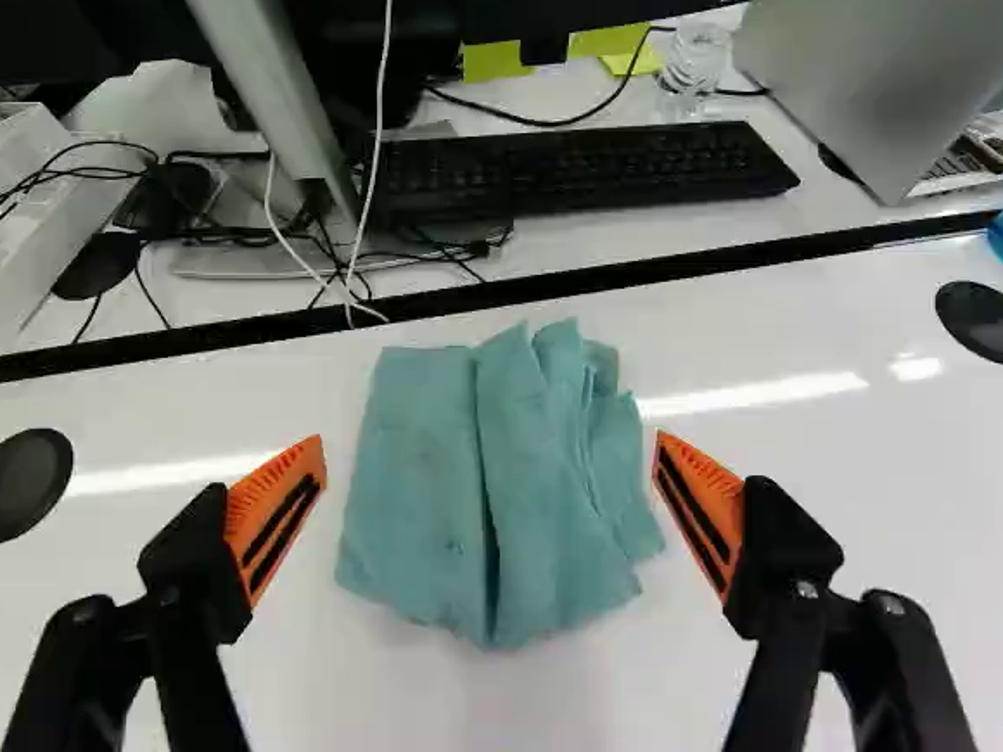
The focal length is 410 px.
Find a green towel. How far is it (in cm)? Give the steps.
Pixel: (500, 522)
Edges: (461, 348), (515, 648)
Size in the image = √((515 - 461)² + (648 - 348)²) = 305 px
Real size ≈ 19.6 cm
Distance = focal length × real size / size in the image = 410 × 19.6 / 305 = 26.3 cm
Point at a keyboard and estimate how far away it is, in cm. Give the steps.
Pixel: (528, 173)
Edges: (375, 185), (775, 154)
Size in the image = √((775 - 375)² + (185 - 154)²) = 401 px
Real size ≈ 41.2 cm
Distance = focal length × real size / size in the image = 410 × 41.2 / 401 = 42.1 cm
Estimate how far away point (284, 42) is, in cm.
25.6
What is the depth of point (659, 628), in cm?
25.4
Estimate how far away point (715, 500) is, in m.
0.133
